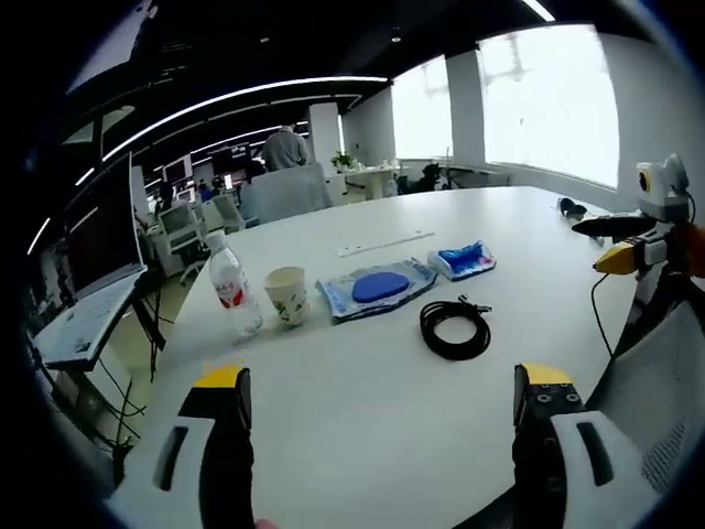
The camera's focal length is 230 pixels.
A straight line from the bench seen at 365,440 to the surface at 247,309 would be 26.0 cm long.
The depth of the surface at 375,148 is 495.8 cm.
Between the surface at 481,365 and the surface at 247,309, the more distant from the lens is the surface at 247,309.
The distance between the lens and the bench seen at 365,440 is 19.4 cm.
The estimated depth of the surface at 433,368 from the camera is 27.1 cm.
